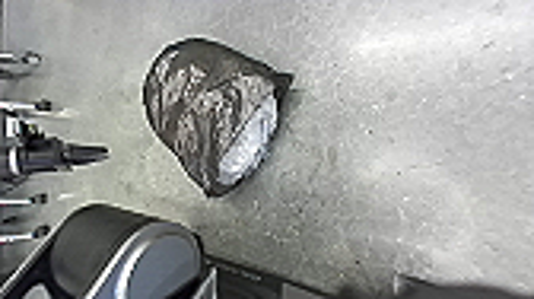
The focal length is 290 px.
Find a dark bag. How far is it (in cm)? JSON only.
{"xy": [198, 103], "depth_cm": 60.8}
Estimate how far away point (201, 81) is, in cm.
61.4
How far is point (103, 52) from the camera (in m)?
1.214
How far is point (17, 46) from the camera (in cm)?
185.1
